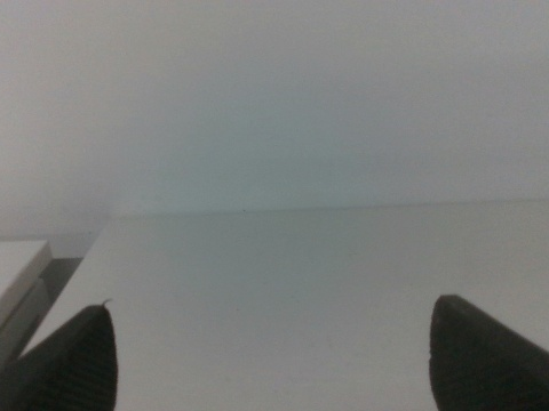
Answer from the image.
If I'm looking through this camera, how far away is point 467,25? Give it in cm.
55.9
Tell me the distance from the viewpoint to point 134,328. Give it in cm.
44.2
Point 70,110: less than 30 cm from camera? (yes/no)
No
